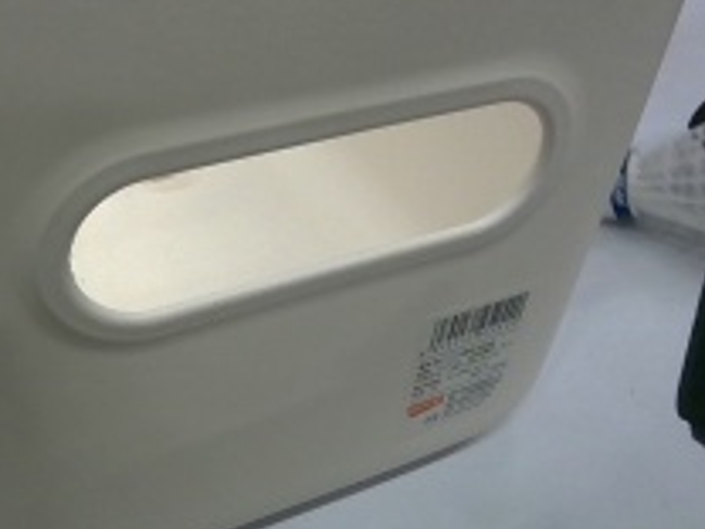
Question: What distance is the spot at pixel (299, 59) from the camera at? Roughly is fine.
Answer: About 4 inches

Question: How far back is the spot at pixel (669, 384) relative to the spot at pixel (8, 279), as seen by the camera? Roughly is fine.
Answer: About 5 inches

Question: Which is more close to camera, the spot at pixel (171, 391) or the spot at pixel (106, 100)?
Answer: The spot at pixel (106, 100)

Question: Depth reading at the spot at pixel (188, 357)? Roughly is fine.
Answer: About 5 inches

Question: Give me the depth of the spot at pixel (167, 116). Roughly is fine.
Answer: About 4 inches

